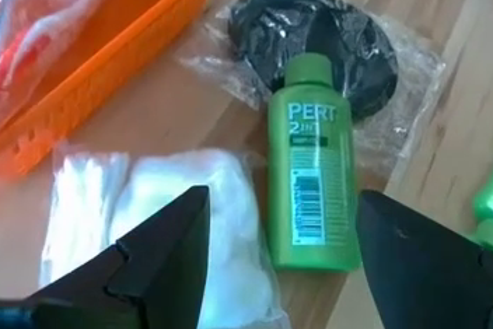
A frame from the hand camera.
how far do I still have to push forward to be even with the small green plastic Pert bottle near x=313, y=158
[cm] Answer in JSON.
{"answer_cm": 8.5}
Side of the small green plastic Pert bottle near x=313, y=158 with respect to the end effector: left or right? Answer in JSON.
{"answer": "right"}
